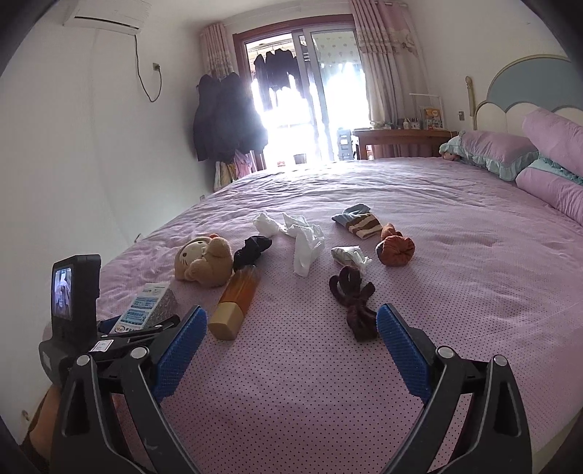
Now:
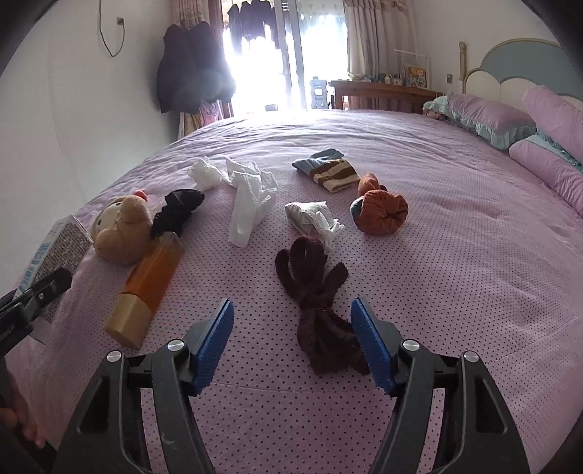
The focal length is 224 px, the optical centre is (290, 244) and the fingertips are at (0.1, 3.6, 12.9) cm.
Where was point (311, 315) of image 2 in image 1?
[354, 308]
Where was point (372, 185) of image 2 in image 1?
[390, 232]
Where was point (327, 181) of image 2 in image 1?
[359, 231]
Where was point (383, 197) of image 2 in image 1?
[396, 240]
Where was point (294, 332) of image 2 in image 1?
[344, 321]
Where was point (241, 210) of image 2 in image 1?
[301, 252]
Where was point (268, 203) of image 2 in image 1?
[319, 248]
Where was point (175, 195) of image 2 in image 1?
[253, 240]
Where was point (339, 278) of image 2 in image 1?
[370, 290]
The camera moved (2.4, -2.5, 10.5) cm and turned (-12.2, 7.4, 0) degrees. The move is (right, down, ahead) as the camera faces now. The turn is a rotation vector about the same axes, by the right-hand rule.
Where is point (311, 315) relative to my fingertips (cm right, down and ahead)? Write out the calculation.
In image 1: (354, 308)
Lens distortion: small
Corrected for the turn = (354, 308) rotated by (12.2, -7.4, 0) degrees = (322, 258)
Shift in y = 258 − 315 = -57 px
Pixels from centre = 258 − 244 = 14 px
Depth = (focal length × move down − pixels from centre × move ahead) / shift = (224 × (-2.5) − 14 × 10.5) / (-57) = (-560 − 147) / (-57) = -707 / (-57) = 12.4 cm
Right of the camera = (x − centre x) × depth / focal length = (311 − 290) × 12.4 / 224 = 1.2 cm
Down from the camera = (y − centre y) × depth / focal length = (315 − 244) × 12.4 / 224 = 3.9 cm
Offset = (right, down, depth) − fingertips = (1.2, 3.9, 12.4) − (0.1, 3.6, 12.9) = (1.1, 0.3, -0.5) cm
Would the fingertips close on that exact spot? yes
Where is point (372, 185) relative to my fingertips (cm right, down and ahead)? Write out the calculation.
In image 1: (390, 232)
Lens distortion: too large to triangulate
Depth by eye ≈ 22.7 cm
Right of the camera ≈ 8.9 cm
Down from the camera ≈ -6.4 cm
Offset = (right, down, depth) − fingertips = (8.9, -6.4, 22.7) − (0.1, 3.6, 12.9) = (8.8, -10.0, 9.8) cm
Would the fingertips close on that exact spot? no
